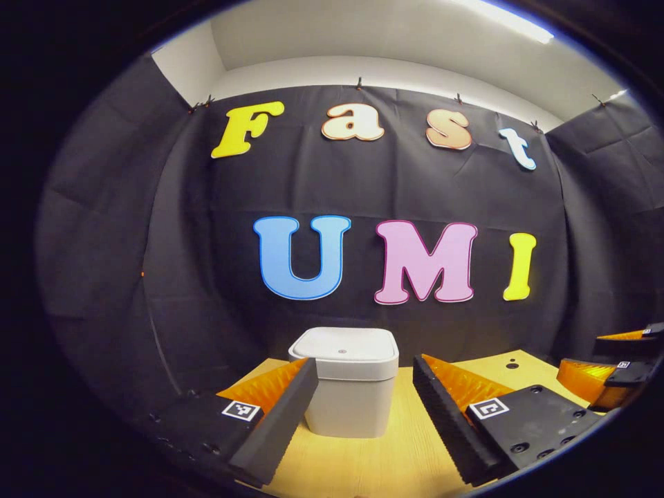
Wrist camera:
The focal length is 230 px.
How far is the surface at (x=328, y=186) beyond the small white garbage bin @ (x=351, y=387) as seen from the camera? I need it in centimeters. Digits only.
Answer:
40.1
How far is the surface at (x=209, y=266) beyond the surface at (x=371, y=375) as seen from the camera? I need it in centimeters. Digits only.
Answer:
44.8
How far is the surface at (x=372, y=226) beyond the surface at (x=355, y=385) as seen from the camera? I need it in centimeters. Digits only.
Answer:
38.5
Can you tell how far the surface at (x=377, y=287) is from the camera? I need it in centimeters. Digits only.
Answer:
70.7
In the actual world, the surface at (x=513, y=307) is how far from the surface at (x=328, y=186)? I need it in centimeters. Digits only.
Answer:
90.1
Camera distance of the surface at (x=513, y=307)? I need it in centimeters. Digits only.
Answer:
64.1
Measure the straight-line distance from the surface at (x=371, y=375) to the small white garbage bin @ (x=351, y=387). I need it in centimeters. Digits only.
Answer:
4.9
